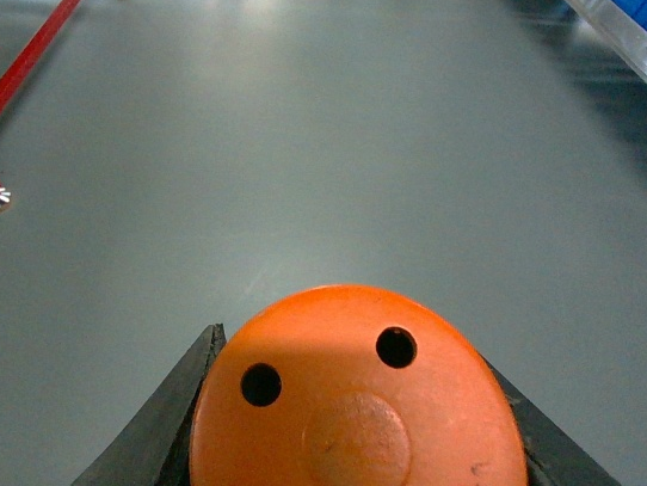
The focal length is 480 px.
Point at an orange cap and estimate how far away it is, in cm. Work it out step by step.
Location: (357, 403)
Edge pixels: (203, 385), (499, 385)
Size in the image = 499 - 203 = 296 px
Actual size ≈ 4.2 cm
Distance = focal length * actual size / size in the image = 480 * 4.2 / 296 = 6.8 cm
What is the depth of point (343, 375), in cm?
6.6
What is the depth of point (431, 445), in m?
0.062
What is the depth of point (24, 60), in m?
1.613
